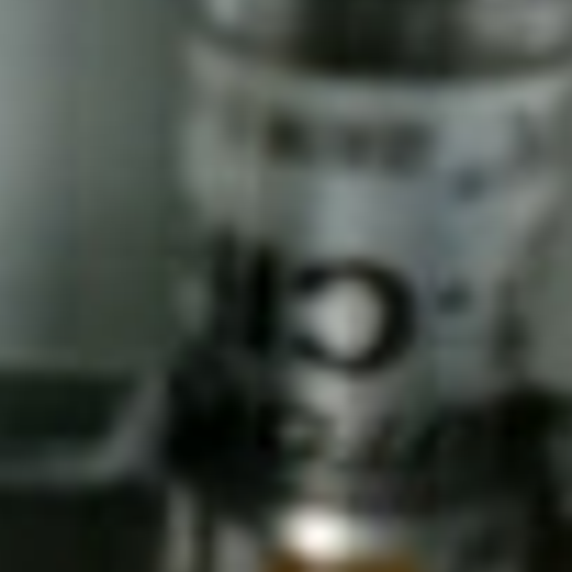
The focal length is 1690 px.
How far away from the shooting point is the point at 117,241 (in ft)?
0.216

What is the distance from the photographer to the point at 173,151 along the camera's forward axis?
64 millimetres

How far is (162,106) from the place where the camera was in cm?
6.3

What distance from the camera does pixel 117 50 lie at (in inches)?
2.46

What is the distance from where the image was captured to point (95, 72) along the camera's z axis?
0.063 metres

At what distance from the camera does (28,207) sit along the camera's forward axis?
0.065 m

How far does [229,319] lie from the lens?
53mm

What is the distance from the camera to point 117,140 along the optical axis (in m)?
0.064

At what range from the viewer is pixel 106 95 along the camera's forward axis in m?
0.063
